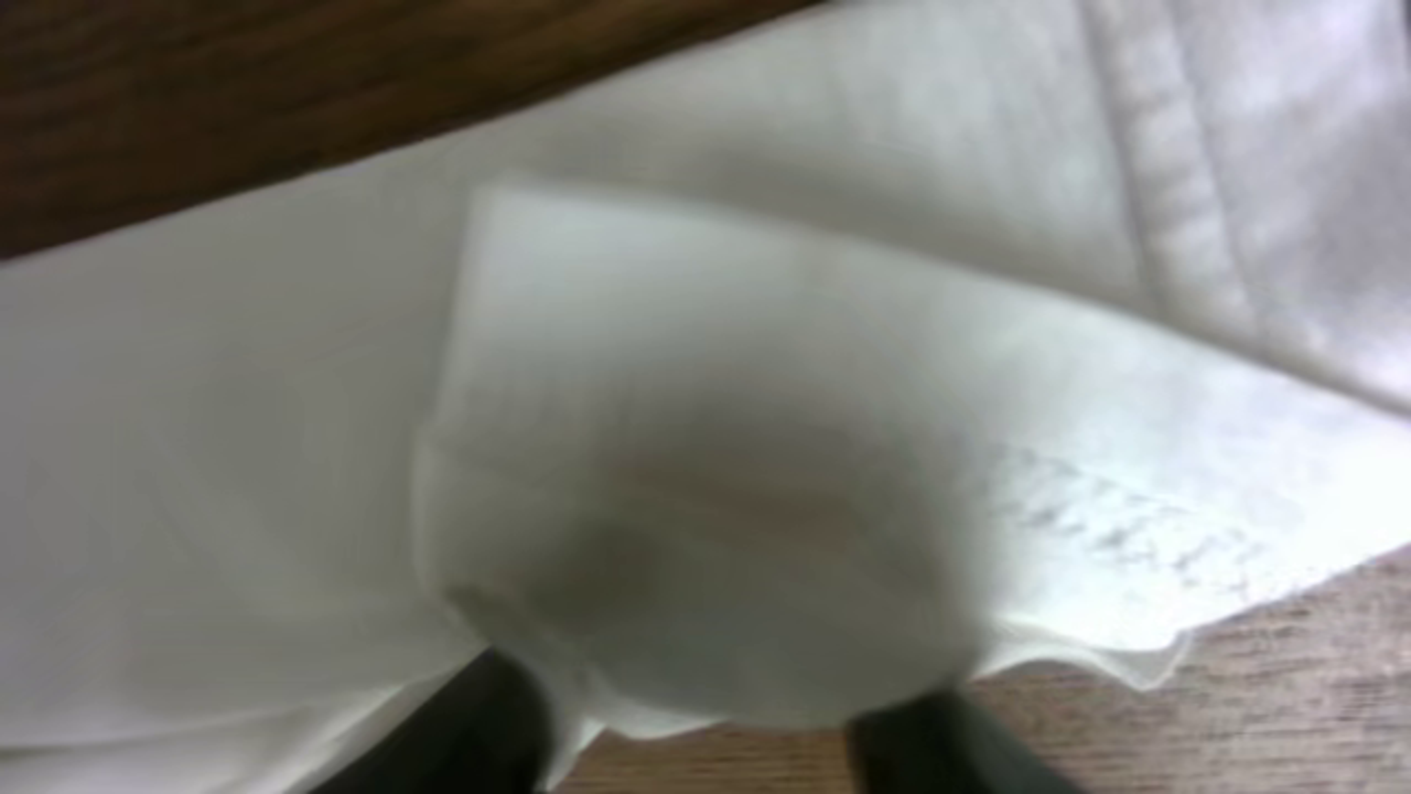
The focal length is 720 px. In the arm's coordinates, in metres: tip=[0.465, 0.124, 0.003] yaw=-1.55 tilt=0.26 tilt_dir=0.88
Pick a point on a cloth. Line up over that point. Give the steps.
Cloth: pixel (1134, 155)
Going straight down, the gripper lands at: (709, 623)
Offset right in the picture: about 0.046 m
Offset up in the picture: about 0.064 m
Picture right, in the arm's axes = (cos(yaw), sin(yaw)) = (cos(-1.55), sin(-1.55)) = (0.021, -1.000)
Picture up, in the arm's axes = (-sin(yaw), cos(yaw)) = (1.000, 0.021)
Move = offset right * picture right + offset up * picture up = 0.046 * (0.021, -1.000) + 0.064 * (1.000, 0.021) = (0.065, -0.045) m
Goal = tip + move = (0.465, 0.124) + (0.065, -0.045) = (0.530, 0.079) m
Length of the move = sqrt(0.065^2 + (-0.045)^2) = 0.079 m
Lined up before moving (within 0.02 m)? 0.079 >= 0.02, so no
